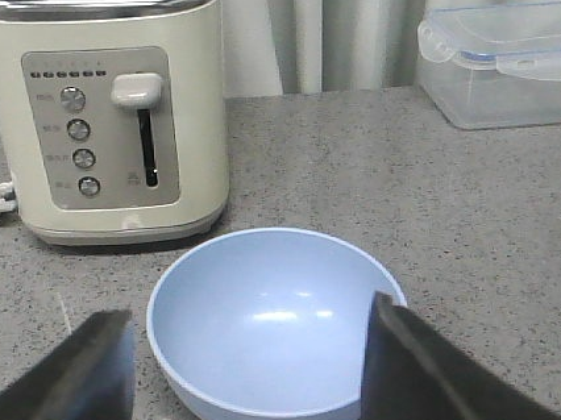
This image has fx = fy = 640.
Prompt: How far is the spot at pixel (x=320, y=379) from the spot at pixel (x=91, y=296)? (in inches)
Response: 6.4

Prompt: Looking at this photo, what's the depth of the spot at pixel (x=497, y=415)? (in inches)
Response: 3.2

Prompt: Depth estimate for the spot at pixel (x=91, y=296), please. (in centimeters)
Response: 41.8

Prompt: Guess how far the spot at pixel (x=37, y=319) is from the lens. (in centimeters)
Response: 40.0

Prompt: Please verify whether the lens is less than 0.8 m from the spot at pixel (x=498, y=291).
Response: yes

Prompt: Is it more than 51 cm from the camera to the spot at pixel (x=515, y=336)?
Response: no

